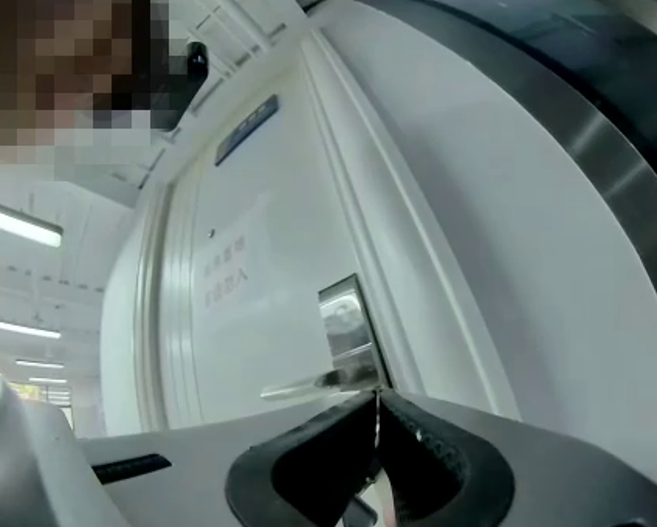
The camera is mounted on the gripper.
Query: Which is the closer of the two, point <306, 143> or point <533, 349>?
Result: Point <533, 349>.
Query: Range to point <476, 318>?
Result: Roughly 169 millimeters.
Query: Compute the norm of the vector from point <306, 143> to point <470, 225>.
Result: Roughly 399 millimeters.
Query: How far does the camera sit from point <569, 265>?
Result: Roughly 151 millimeters.
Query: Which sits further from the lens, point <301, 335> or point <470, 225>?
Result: Point <301, 335>.
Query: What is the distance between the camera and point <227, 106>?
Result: Roughly 929 millimeters.
